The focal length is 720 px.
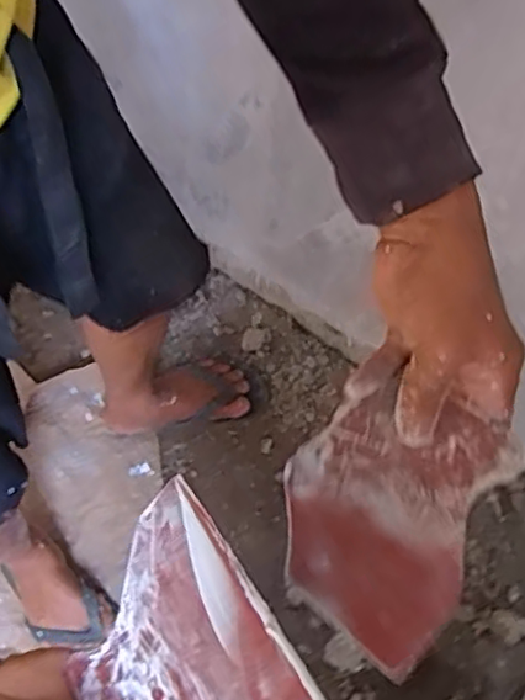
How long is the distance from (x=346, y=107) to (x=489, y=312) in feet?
0.420

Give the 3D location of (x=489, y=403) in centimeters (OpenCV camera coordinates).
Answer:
(12.9, 3.2, 40.1)

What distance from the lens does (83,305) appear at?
0.694 metres

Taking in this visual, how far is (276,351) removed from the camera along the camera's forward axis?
4.283 feet

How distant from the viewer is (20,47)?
19.48 inches

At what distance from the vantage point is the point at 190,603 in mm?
321

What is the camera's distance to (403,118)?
14.61 inches

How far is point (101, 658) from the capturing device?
354mm

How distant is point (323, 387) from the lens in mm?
1269

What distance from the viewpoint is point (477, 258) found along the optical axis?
0.380 meters

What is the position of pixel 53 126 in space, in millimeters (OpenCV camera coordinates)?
(-148, -156, 546)

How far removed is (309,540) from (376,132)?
0.216 m

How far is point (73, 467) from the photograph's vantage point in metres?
1.215

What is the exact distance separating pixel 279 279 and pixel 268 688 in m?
0.977

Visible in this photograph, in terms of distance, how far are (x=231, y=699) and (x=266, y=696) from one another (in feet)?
0.061

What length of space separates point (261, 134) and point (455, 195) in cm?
66.8

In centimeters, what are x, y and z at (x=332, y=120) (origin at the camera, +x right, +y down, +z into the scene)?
(3.8, -11.7, 38.8)
